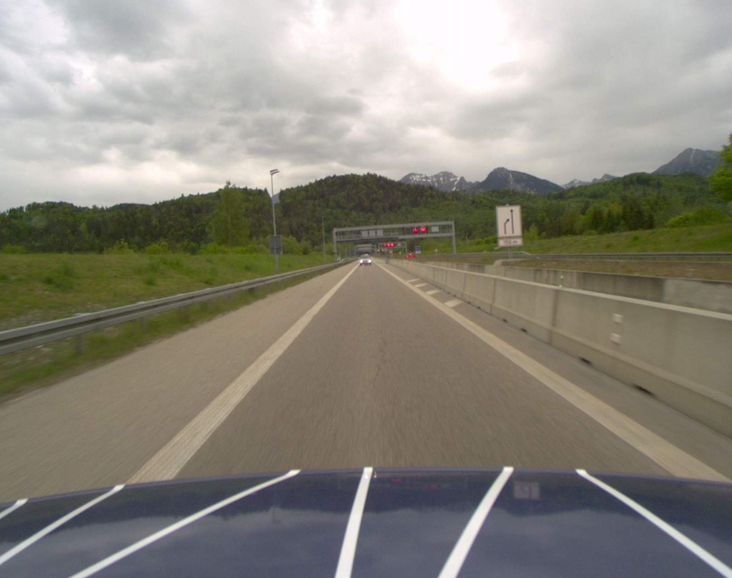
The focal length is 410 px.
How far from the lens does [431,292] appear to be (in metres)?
17.5

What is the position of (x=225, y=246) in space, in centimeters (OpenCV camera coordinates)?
(-1676, -513, 4928)

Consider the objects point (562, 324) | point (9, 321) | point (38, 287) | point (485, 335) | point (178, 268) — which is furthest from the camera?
point (178, 268)

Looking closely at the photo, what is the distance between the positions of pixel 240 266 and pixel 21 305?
24046 millimetres

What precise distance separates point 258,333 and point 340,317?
265 centimetres

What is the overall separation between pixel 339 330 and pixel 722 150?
115ft

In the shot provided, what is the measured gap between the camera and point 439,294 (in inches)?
644

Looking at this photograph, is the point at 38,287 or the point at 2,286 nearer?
the point at 2,286

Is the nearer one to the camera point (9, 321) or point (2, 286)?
point (9, 321)

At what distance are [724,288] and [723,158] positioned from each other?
99.0 ft

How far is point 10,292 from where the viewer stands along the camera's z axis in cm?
1228

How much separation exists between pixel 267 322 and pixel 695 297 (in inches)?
378

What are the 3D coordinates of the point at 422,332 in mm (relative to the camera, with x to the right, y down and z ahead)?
(1185, 904, 8863)

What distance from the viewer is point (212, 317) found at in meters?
12.1

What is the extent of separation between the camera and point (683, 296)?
856cm

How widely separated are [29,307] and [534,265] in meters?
18.0

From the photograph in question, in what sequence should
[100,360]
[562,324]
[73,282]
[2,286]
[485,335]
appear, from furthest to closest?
[73,282]
[2,286]
[485,335]
[100,360]
[562,324]

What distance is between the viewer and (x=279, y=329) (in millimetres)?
9869

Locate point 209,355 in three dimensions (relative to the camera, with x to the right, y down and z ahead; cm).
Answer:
(-278, 116, 750)

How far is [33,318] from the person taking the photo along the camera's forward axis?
11.1m

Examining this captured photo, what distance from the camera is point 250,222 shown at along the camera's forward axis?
6004cm

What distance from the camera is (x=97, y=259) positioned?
19901mm

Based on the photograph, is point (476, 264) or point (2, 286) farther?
point (476, 264)
